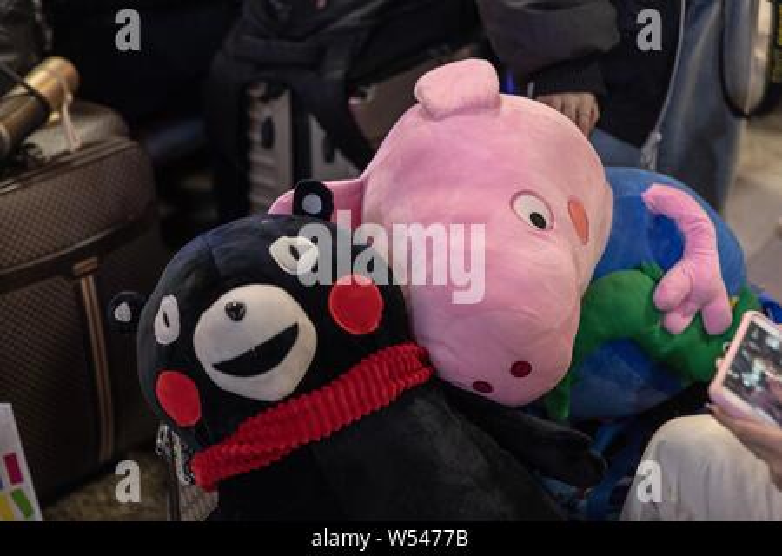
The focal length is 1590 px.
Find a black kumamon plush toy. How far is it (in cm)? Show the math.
Location: (313, 388)
Endpoints: (160, 284), (560, 516)
Apparent size = √((560 - 160)² + (516 - 284)²) = 462 px
Physical size ≈ 61.2 cm
Depth = focal length × physical size / apparent size = 1590 × 61.2 / 462 = 210.6 cm
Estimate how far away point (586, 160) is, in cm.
233.4
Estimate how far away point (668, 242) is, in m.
2.403
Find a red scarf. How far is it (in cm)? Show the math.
Location: (313, 414)
Endpoints: (195, 476), (426, 355)
Apparent size = √((426 - 195)² + (476 - 355)²) = 261 px
Physical size ≈ 34.5 cm
Depth = focal length × physical size / apparent size = 1590 × 34.5 / 261 = 210.2 cm
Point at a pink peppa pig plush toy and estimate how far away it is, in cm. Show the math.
Location: (515, 230)
Endpoints: (397, 125), (720, 330)
Apparent size = √((720 - 397)² + (330 - 125)²) = 383 px
Physical size ≈ 53.4 cm
Depth = focal length × physical size / apparent size = 1590 × 53.4 / 383 = 221.7 cm
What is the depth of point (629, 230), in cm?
239.3
